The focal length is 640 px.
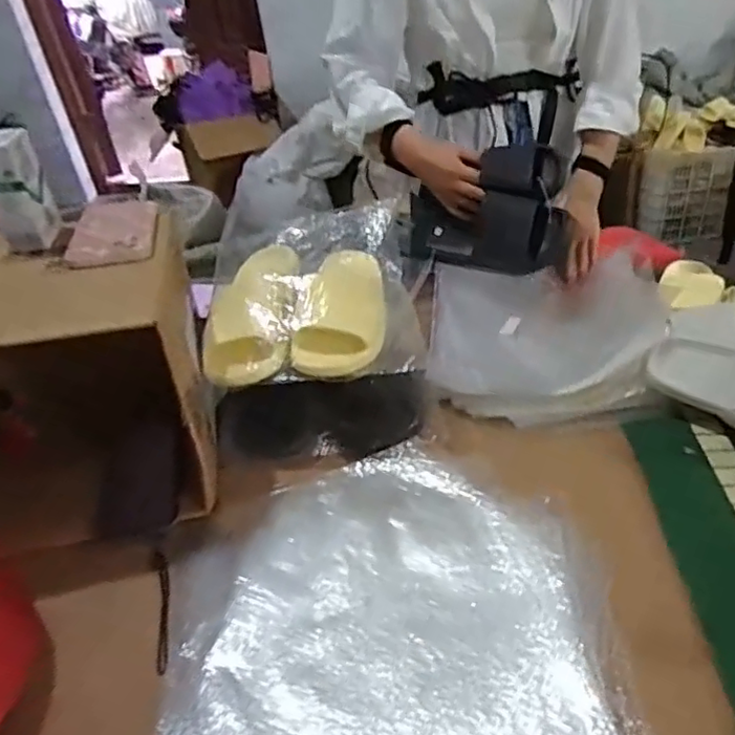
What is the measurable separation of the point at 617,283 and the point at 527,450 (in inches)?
17.37

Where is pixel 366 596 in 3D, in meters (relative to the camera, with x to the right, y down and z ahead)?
(0.004, 0.225, 0.617)

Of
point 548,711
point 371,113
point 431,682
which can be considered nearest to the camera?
point 548,711

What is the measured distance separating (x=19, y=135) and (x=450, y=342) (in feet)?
1.79

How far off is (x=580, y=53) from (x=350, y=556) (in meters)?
0.96

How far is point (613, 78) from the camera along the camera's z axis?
3.565 ft

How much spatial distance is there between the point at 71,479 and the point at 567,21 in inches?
39.79

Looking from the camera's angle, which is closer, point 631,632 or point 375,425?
point 631,632

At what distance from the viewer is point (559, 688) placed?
1.616 ft

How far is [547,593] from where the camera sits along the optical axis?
1.896 ft

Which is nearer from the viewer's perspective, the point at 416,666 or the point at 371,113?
the point at 416,666

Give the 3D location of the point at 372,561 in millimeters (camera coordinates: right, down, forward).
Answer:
(11, 201, 652)

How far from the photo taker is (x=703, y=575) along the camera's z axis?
0.56 m

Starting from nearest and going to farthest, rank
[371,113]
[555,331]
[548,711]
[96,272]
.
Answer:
[548,711] < [96,272] < [555,331] < [371,113]

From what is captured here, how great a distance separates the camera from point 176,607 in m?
0.65

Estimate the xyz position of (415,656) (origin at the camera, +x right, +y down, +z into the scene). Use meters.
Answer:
(0.046, 0.259, 0.553)

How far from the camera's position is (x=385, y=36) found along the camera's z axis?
3.614ft

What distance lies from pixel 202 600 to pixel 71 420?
29.3 centimetres

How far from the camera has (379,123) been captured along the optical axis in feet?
3.61

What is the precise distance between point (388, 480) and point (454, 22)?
2.555 ft

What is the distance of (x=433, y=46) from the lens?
1201 mm

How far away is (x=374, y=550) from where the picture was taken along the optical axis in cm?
66.1
